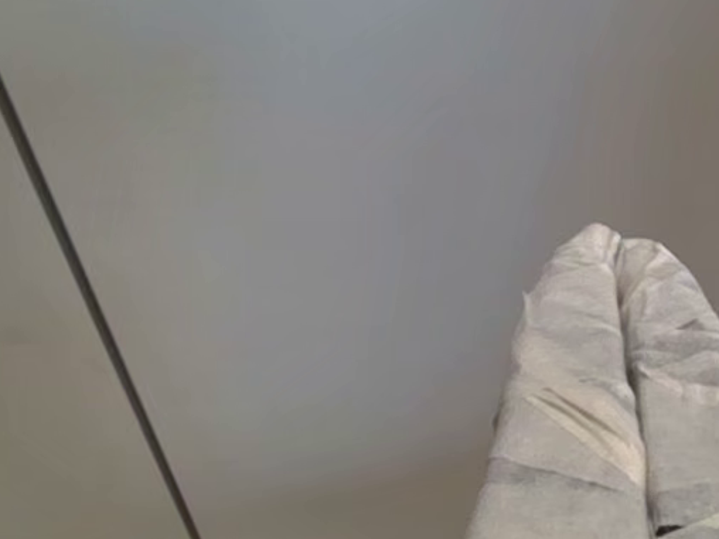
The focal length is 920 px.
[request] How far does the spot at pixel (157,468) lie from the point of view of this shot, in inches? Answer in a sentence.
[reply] The spot at pixel (157,468) is at a depth of 17.8 in.
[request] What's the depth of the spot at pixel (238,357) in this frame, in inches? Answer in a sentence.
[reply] In camera coordinates, the spot at pixel (238,357) has a depth of 16.7 in.
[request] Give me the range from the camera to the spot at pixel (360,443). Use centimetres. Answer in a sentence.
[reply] From where the picture was taken, the spot at pixel (360,443) is about 47.9 cm away.
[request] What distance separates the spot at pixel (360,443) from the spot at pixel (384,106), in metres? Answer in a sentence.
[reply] The direct distance between the spot at pixel (360,443) and the spot at pixel (384,106) works out to 0.188 m.
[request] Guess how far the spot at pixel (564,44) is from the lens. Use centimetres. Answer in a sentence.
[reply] The spot at pixel (564,44) has a depth from the camera of 37.0 cm.
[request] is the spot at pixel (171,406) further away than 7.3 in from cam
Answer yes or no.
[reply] Yes.
